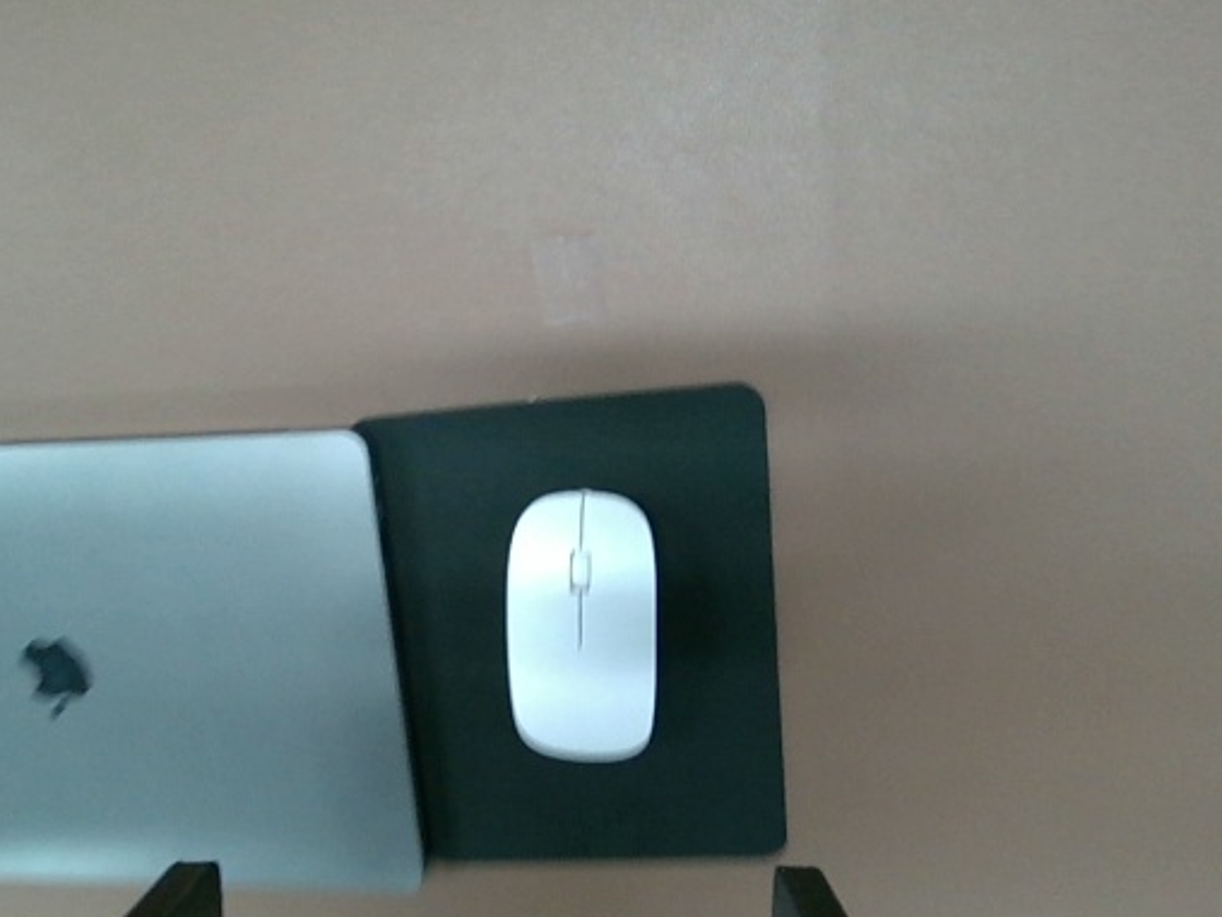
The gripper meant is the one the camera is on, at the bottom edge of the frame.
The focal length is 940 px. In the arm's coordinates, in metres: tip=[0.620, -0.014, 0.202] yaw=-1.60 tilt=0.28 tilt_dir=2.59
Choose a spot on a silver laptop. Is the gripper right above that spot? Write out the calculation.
Silver laptop: at (95, 658)
Spot straight below the gripper: (604, 525)
Offset right in the picture ≈ -0.218 m
Offset up in the picture ≈ -0.062 m
Picture right, in the arm's axes = (cos(yaw), sin(yaw)) = (cos(-1.60), sin(-1.60)) = (-0.029, -1.000)
Picture up, in the arm's axes = (-sin(yaw), cos(yaw)) = (1.000, -0.029)
Move = offset right * picture right + offset up * picture up = -0.218 * (-0.029, -1.000) + (-0.062) * (1.000, -0.029) = (-0.056, 0.220) m
New position = tip + move = (0.620, -0.014) + (-0.056, 0.220) = (0.564, 0.206) m
Distance to move = sqrt((-0.056)^2 + 0.220^2) = 0.227 m
Lined up (within 0.02 m)? 0.227 >= 0.02, so no
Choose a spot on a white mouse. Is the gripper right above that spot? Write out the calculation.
White mouse: at (580, 549)
Spot straight below the gripper: (604, 525)
Offset right in the picture ≈ -0.009 m
Offset up in the picture ≈ -0.009 m
Picture right, in the arm's axes = (cos(yaw), sin(yaw)) = (cos(-1.60), sin(-1.60)) = (-0.029, -1.000)
Picture up, in the arm's axes = (-sin(yaw), cos(yaw)) = (1.000, -0.029)
Move = offset right * picture right + offset up * picture up = -0.009 * (-0.029, -1.000) + (-0.009) * (1.000, -0.029) = (-0.009, 0.009) m
New position = tip + move = (0.620, -0.014) + (-0.009, 0.009) = (0.611, -0.005) m
Distance to move = sqrt((-0.009)^2 + 0.009^2) = 0.013 m
Lined up (within 0.02 m)? 0.013 < 0.02, so yes
